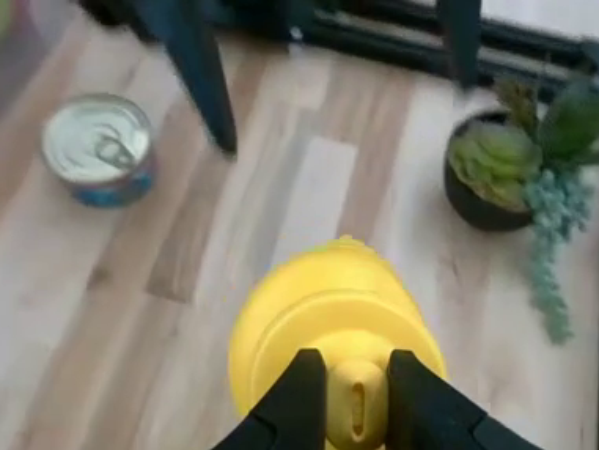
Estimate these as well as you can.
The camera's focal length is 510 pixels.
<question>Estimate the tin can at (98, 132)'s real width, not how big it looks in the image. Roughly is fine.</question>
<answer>My estimate is 8 cm.</answer>
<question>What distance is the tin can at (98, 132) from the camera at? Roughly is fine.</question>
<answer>40 cm or so.</answer>
